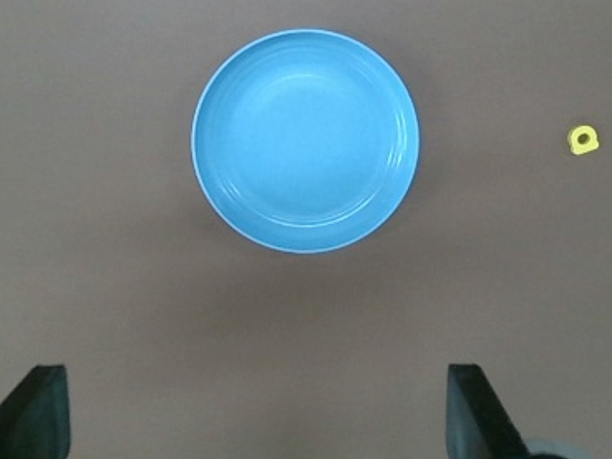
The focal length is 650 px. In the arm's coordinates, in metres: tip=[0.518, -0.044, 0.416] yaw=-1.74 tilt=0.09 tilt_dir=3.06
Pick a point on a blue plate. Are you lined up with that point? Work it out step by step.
Blue plate: at (306, 141)
Going straight down, the gripper lands at: (284, 124)
Offset right in the picture ~ 0.019 m
Offset up in the picture ~ -0.016 m
Picture right, in the arm's axes = (cos(yaw), sin(yaw)) = (cos(-1.74), sin(-1.74)) = (-0.168, -0.986)
Picture up, in the arm's axes = (-sin(yaw), cos(yaw)) = (0.986, -0.168)
Move = offset right * picture right + offset up * picture up = 0.019 * (-0.168, -0.986) + (-0.016) * (0.986, -0.168) = (-0.019, -0.016) m
Target = tip + move = (0.518, -0.044) + (-0.019, -0.016) = (0.499, -0.060) m
Distance to move = sqrt((-0.019)**2 + (-0.016)**2) = 0.025 m
Lined up (within 0.02 m)? 0.025 >= 0.02, so no
